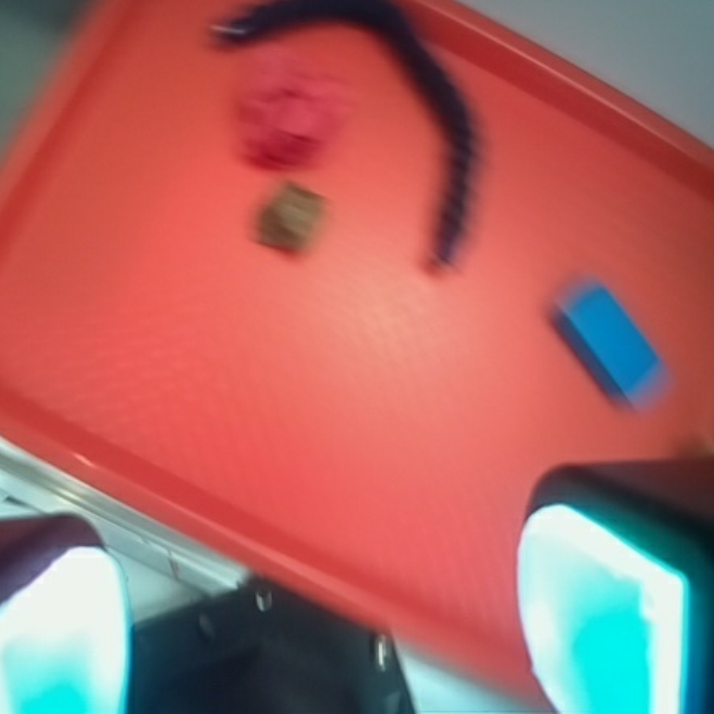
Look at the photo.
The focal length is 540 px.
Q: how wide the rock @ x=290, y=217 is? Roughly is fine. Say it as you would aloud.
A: Twenty-eight millimetres.
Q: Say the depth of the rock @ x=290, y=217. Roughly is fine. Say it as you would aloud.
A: Two hundred fifty-four millimetres.
